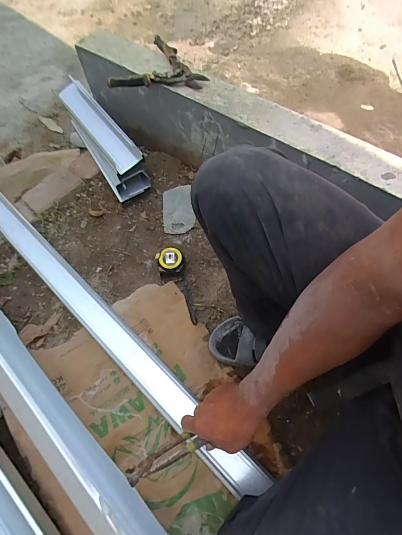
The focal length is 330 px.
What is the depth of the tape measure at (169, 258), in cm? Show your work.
Endpoints: (155, 258), (183, 258)
Real span ≈ 7.1 cm
Apparent span = 183 − 155 = 28 px
Depth = focal length × real span / apparent span = 330 × 7.1 / 28 = 83.7 cm
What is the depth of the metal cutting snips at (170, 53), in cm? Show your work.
Endpoints: (108, 79), (210, 80)
Real span ≈ 24.8 cm
Apparent span = √((210 − 108)² + (80 − 79)²) = 102 px
Depth = focal length × real span / apparent span = 330 × 24.8 / 102 = 80.2 cm
